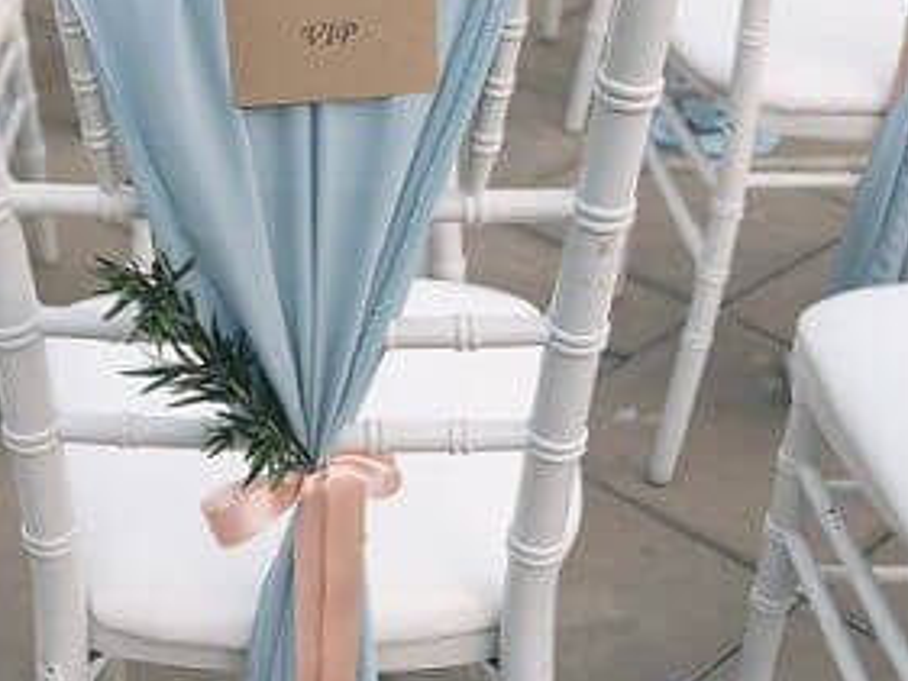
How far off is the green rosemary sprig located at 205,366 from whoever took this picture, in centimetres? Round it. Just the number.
124
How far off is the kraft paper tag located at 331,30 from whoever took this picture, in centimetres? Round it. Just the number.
114
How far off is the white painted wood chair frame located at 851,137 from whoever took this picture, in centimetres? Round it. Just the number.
198
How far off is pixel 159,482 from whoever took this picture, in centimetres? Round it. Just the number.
143
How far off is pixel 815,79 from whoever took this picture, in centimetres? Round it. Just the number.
198
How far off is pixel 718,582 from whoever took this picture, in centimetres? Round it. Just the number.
194
